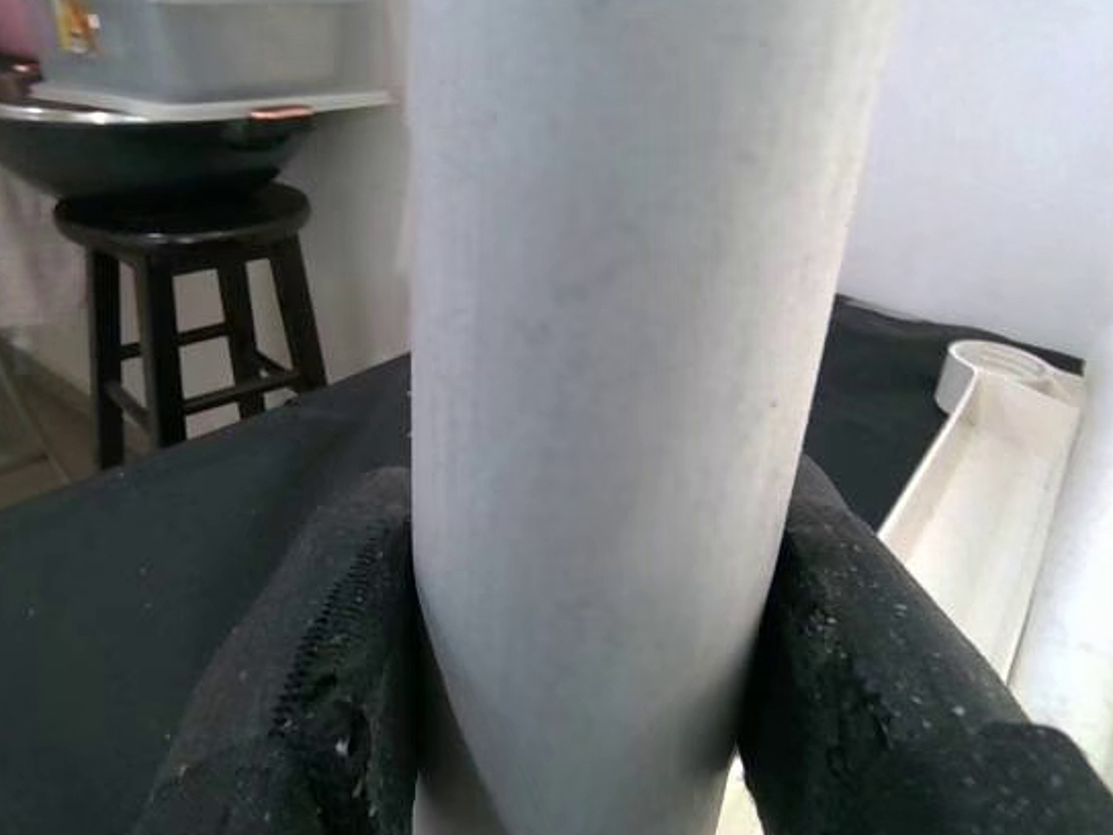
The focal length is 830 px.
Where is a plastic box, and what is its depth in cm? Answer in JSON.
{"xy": [144, 17], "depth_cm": 68.9}
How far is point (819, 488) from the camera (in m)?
0.079
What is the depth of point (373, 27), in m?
0.889
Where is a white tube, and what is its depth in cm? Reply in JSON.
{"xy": [645, 91], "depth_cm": 5.1}
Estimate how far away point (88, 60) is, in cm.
76.0
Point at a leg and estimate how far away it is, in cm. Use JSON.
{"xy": [236, 295], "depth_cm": 97.5}
